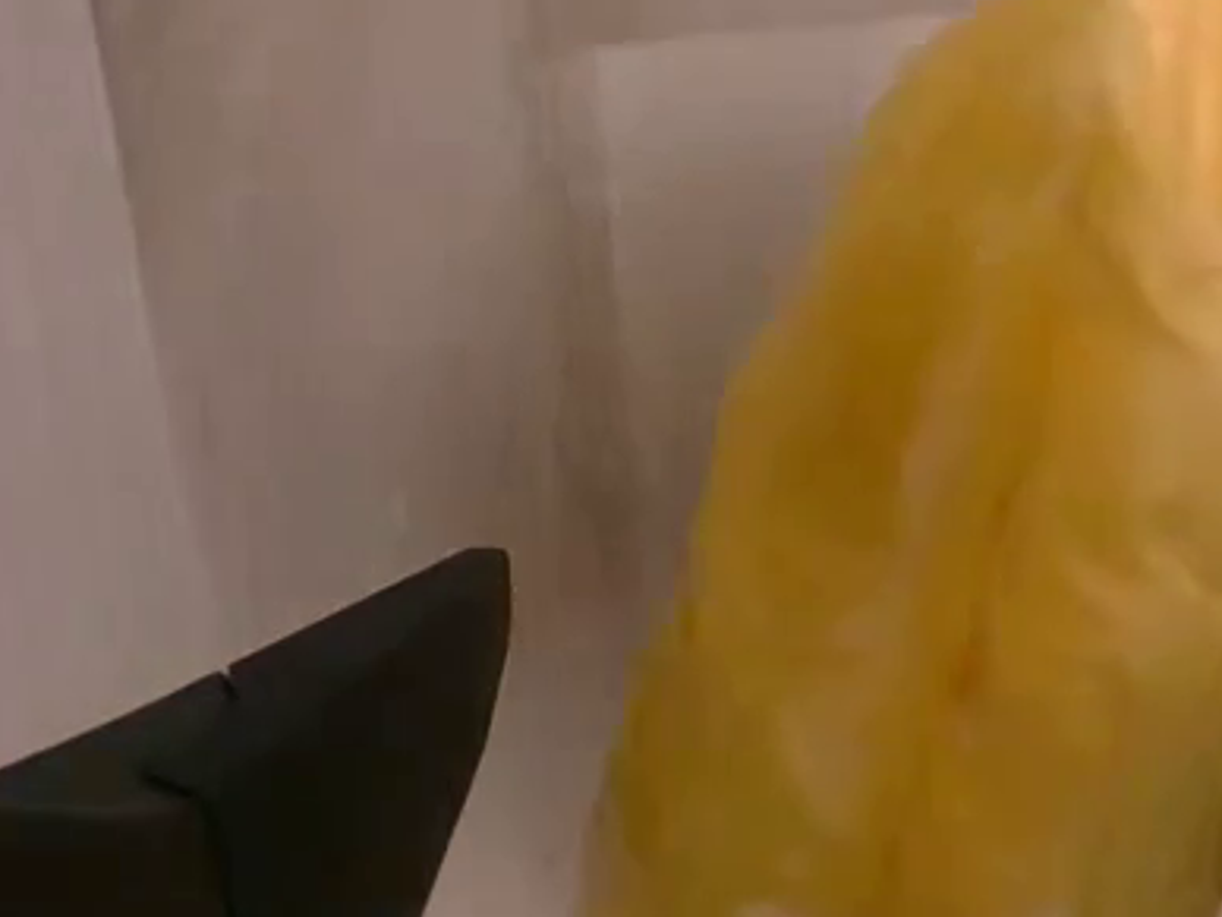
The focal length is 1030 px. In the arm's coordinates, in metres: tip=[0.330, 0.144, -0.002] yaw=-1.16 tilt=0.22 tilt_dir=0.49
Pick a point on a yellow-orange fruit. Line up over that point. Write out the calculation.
Yellow-orange fruit: at (1028, 477)
Spot straight below the gripper: (865, 590)
Gap right in the image ~ 0.008 m
Gap up in the image ~ 0.019 m
Image right, in the arm's axes = (cos(yaw), sin(yaw)) = (cos(-1.16), sin(-1.16)) = (0.399, -0.917)
Image up, in the arm's axes = (-sin(yaw), cos(yaw)) = (0.917, 0.399)
Move = gap right * image right + gap up * image up = 0.008 * (0.399, -0.917) + 0.019 * (0.917, 0.399) = (0.021, 0.000) m
New position = tip + move = (0.330, 0.144) + (0.021, 0.000) = (0.351, 0.144) m
Length of the move = sqrt(0.021**2 + 0.000**2) = 0.021 m
Already lined up (within 0.02 m)? 0.021 >= 0.02, so no
